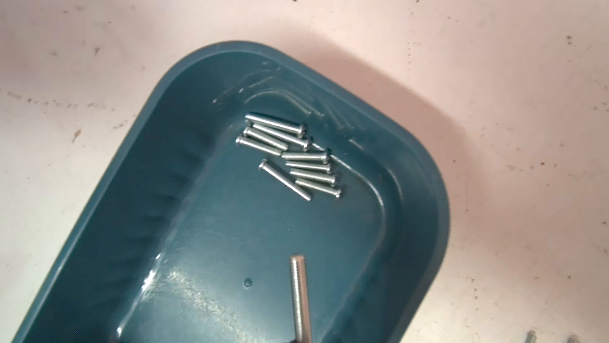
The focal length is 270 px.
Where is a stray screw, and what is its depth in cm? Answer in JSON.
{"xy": [240, 140], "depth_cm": 19.8}
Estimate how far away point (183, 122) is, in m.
0.160
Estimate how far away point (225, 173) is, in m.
0.199
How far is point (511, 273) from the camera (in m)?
0.191
